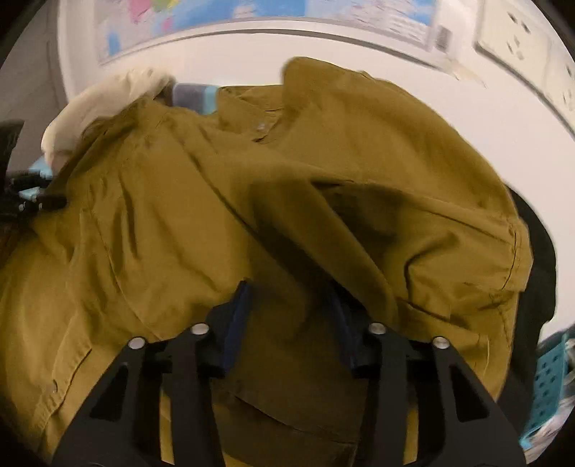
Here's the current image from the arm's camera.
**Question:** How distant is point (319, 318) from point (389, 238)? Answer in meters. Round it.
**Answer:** 0.06

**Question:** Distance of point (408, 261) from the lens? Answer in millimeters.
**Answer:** 104

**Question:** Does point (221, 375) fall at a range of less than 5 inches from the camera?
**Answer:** yes

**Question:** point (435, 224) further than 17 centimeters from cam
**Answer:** no

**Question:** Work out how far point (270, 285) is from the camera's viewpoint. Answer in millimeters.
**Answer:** 113

